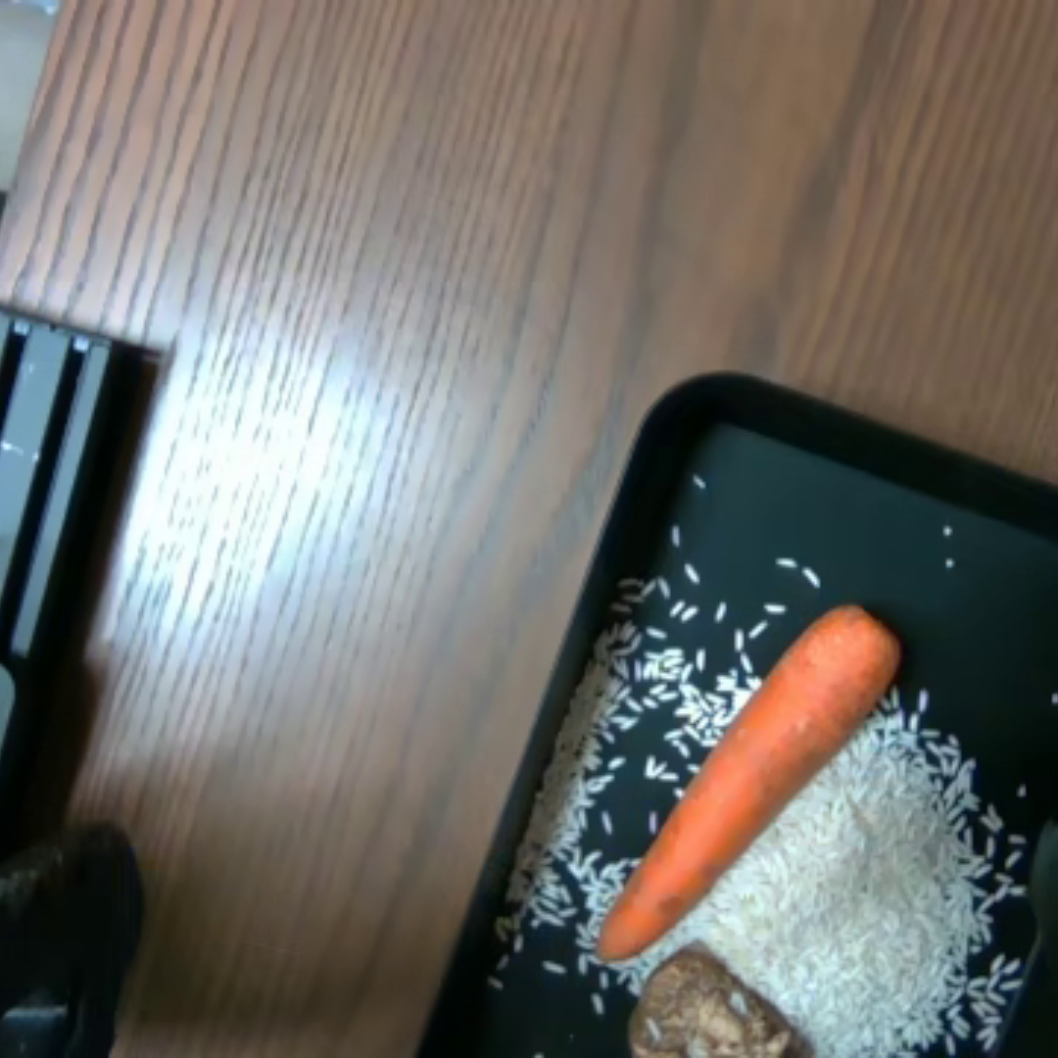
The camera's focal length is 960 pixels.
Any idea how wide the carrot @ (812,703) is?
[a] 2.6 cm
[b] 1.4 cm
[a]

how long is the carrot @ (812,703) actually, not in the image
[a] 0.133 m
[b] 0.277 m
[a]

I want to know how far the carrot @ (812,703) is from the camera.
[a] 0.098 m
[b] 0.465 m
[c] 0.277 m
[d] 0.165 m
[c]

